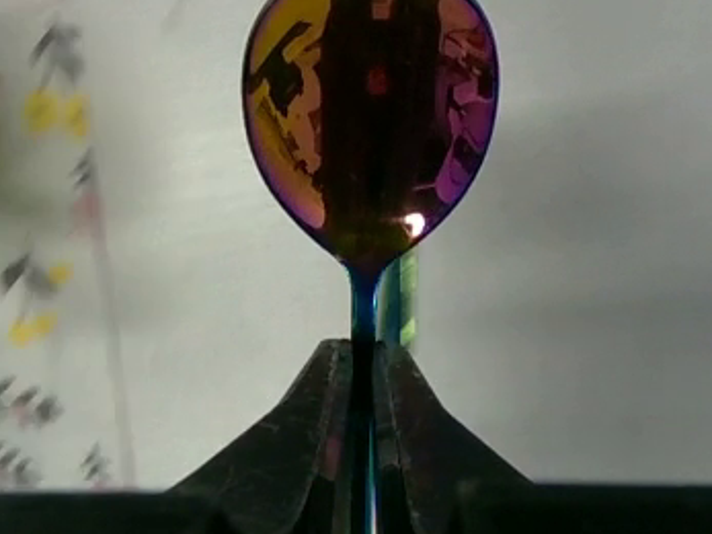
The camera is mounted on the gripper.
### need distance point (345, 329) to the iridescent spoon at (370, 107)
Approx. 0.139 metres

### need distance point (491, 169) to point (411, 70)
Approx. 0.127 metres

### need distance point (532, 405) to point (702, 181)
Approx. 0.082 metres

